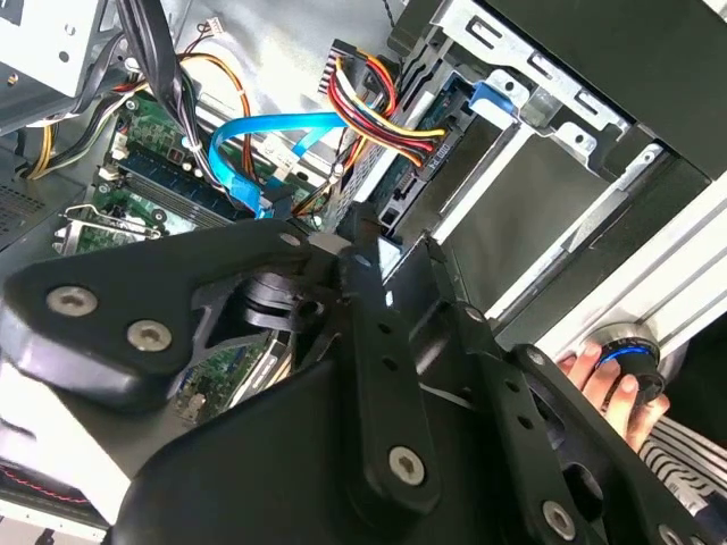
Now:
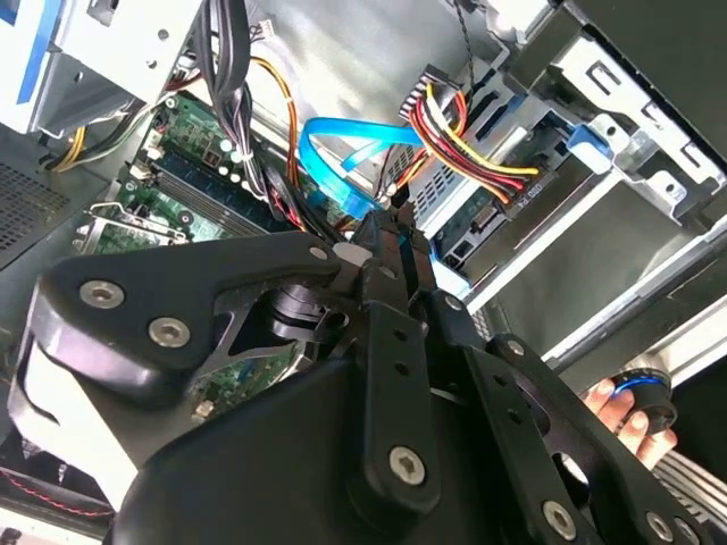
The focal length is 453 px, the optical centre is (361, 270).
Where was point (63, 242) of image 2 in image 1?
[41, 245]
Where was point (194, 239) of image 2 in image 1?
[168, 235]
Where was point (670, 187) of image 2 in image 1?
[579, 138]
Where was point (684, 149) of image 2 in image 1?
[578, 97]
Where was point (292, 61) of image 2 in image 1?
[244, 56]
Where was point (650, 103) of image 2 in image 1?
[534, 54]
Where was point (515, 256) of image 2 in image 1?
[441, 220]
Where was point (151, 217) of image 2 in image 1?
[127, 217]
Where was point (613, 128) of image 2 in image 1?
[511, 83]
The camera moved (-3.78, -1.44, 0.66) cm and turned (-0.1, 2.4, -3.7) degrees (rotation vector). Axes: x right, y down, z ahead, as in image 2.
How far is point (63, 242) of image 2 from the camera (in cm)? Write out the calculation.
Same point in image 1: (41, 245)
Lens distortion: small
With the camera's turn undone = (41, 245) rotated by (0.1, -2.4, 3.7) degrees = (14, 222)
Disparity in x = 14 - 63 = -49 px
Pixels from centre = 14 - 361 = -347 px
Depth = (focal length × move right - pixels from centre × move ahead) / disparity = (453 × (-3.78) - (-347) × 0.66) / (-49) = (-1712.34 - (-229.02)) / (-49) = -1483.32 / (-49) = 30.3 cm
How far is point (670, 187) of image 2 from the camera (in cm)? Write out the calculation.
Same point in image 1: (579, 138)
Lens distortion: small
With the camera's turn undone = (579, 138) rotated by (0.1, -2.4, 3.7) degrees = (564, 153)
Disparity in x = 564 - 670 = -106 px
Pixels from centre = 564 - 361 = 203 px
Depth = (focal length × move right - pixels from centre × move ahead) / disparity = (453 × (-3.78) - 203 × 0.66) / (-106) = (-1712.34 - 133.98) / (-106) = -1846.32 / (-106) = 17.4 cm
